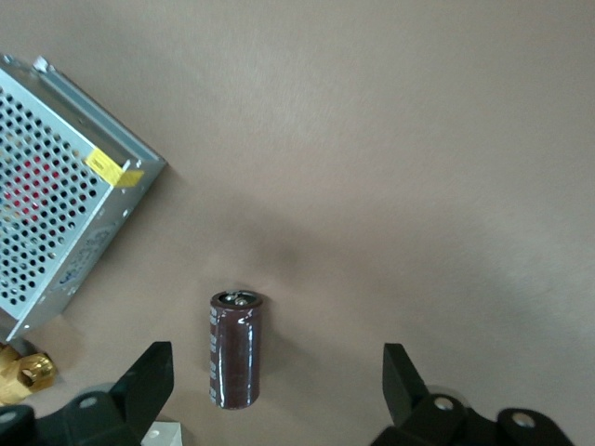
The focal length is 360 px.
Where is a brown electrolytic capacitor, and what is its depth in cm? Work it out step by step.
Location: (234, 350)
Opposite edges: (232, 409), (236, 291)
Span in the image = sqrt((236 - 232)^2 + (409 - 291)^2) = 118 px
Actual span: about 6.6 cm
Depth = focal length * actual span / span in the image = 360 * 6.6 / 118 = 20.1 cm
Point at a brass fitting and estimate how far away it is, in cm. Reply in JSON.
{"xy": [24, 373], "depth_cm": 23.1}
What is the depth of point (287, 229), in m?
0.210
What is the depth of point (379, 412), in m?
0.221
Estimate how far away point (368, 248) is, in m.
0.206
